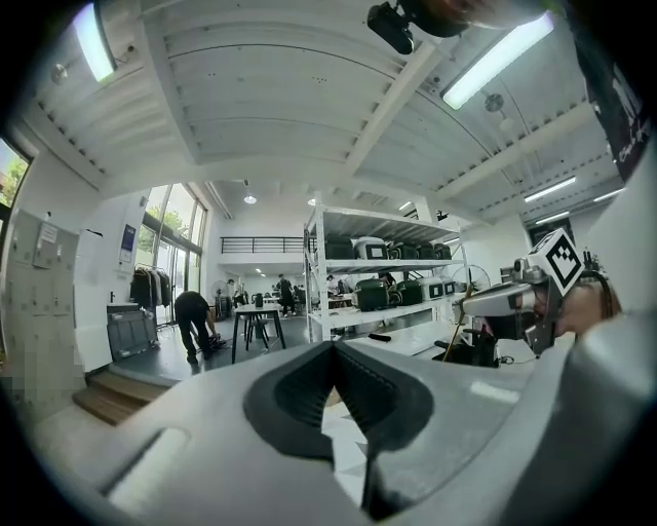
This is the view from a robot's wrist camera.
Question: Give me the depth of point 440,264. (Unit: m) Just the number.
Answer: 1.48

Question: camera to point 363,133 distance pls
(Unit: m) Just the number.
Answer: 1.33

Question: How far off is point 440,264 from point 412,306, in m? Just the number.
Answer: 0.65

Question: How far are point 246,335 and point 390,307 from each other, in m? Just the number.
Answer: 2.25

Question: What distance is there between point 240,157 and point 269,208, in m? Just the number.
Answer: 5.00

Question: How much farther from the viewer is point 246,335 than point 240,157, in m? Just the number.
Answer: 0.77

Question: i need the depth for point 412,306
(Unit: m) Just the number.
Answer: 1.26

